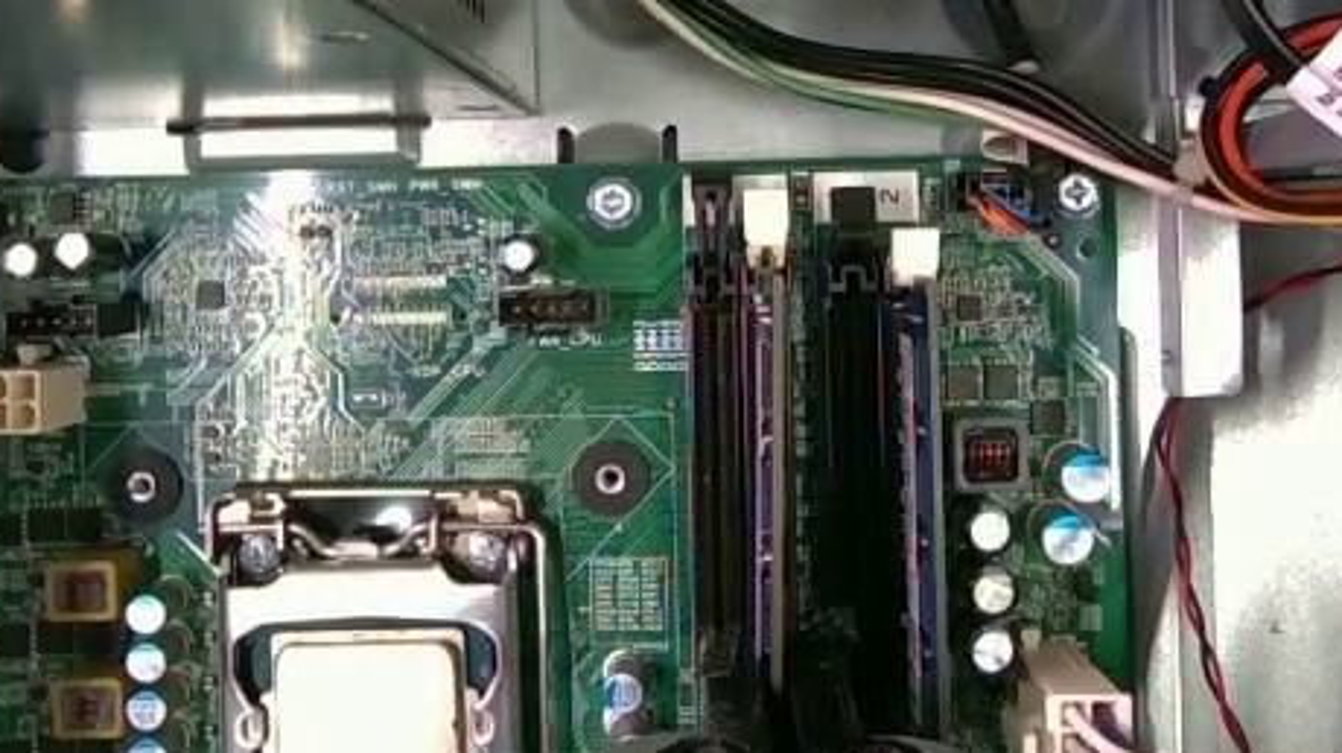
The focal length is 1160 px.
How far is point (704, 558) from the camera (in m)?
0.167
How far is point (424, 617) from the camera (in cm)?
17.7
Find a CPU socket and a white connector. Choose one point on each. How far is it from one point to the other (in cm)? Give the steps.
CPU socket: at (371, 722), depth ≈ 17.6 cm
White connector: at (1069, 693), depth ≈ 15.8 cm
Offset across the image ≈ 10.2 cm
Depth offset = 17.6 - 15.8 = 1.8 cm
Straight-line distance = sqrt(offset across the image^2 + depth offset^2) = sqrt(10.2^2 + 1.8^2) = 10.4 cm
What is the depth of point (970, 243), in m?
0.181
